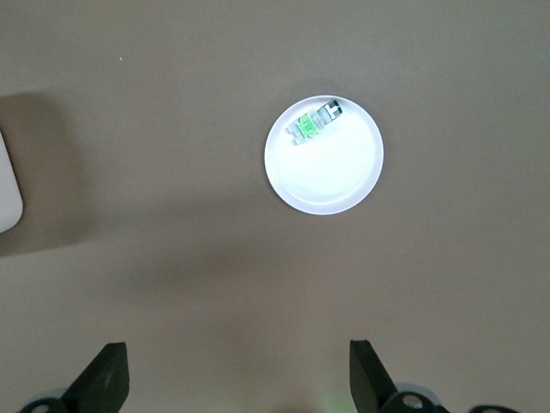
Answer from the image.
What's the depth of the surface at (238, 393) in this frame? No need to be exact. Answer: roughly 27 in
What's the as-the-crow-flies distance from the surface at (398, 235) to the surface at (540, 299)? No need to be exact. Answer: roughly 11 in
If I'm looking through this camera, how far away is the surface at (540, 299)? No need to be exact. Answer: roughly 26 in
